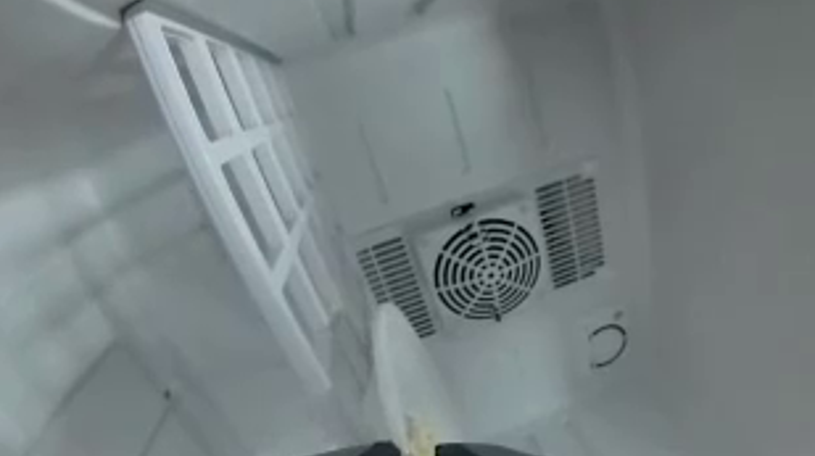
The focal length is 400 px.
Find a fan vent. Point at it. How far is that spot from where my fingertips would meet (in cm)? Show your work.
Where the fingertips would meet: pixel (434, 434), depth ≈ 11.0 cm
Fan vent: pixel (483, 264), depth ≈ 28.0 cm
Forward = object depth − fingertip depth = 28.0 − 11.0 = 17.0 cm
Right of the fingertips ≈ 4.6 cm
Down from the fingertips ≈ -4.3 cm
Straight-line distance = √(forward² + right² + down²) = √(17.0² + 4.6² + (-4.3)²) = 18.1 cm
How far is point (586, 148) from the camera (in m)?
0.267
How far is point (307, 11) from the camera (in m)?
0.121
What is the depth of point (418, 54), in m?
0.229
